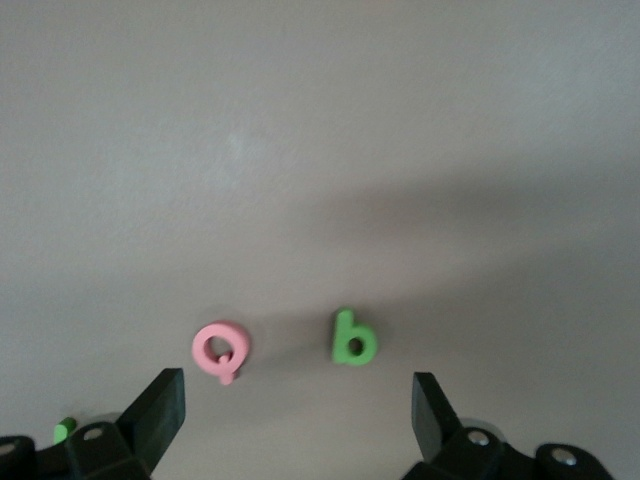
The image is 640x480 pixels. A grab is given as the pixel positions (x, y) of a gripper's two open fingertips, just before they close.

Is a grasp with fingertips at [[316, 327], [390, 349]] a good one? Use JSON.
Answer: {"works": true}

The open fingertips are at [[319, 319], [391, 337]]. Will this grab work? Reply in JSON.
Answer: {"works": true}

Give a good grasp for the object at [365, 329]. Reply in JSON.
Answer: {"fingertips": [[318, 332], [392, 335]]}

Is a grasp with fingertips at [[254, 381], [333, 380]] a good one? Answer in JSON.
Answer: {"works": false, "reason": "misses"}

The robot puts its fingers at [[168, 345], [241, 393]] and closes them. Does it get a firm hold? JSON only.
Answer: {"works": false, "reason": "slips"}

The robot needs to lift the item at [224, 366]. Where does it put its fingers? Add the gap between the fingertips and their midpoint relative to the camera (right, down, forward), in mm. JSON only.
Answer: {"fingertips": [[185, 320], [257, 371]], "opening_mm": 55, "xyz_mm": [-63, 63, 241]}

